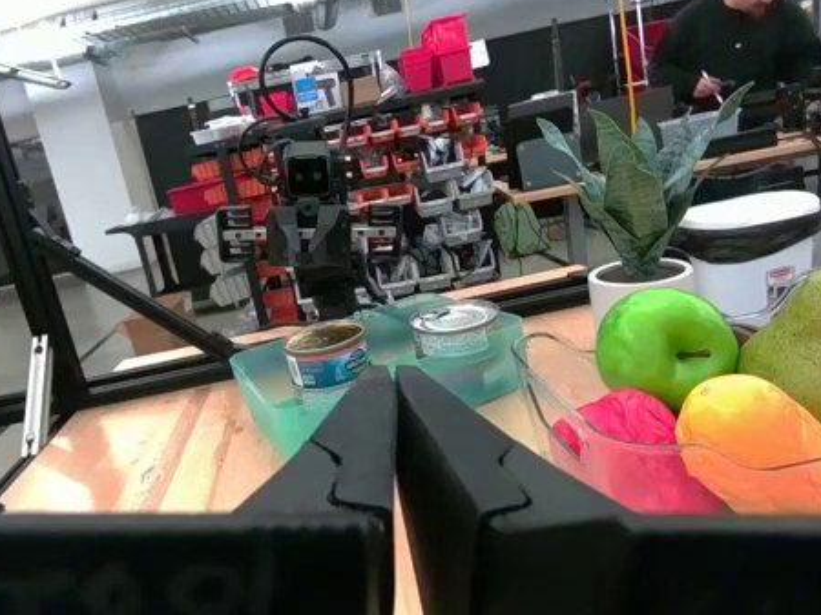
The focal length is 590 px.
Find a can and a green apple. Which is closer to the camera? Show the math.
Can: pixel (325, 353), depth ~ 56.7 cm
Green apple: pixel (666, 343), depth ~ 34.9 cm
Depths: 34.9 < 56.7
Closer to the camera: green apple
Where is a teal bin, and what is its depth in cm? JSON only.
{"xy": [477, 376], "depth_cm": 54.3}
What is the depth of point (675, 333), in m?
0.349
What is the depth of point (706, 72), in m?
2.385
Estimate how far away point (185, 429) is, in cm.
64.0
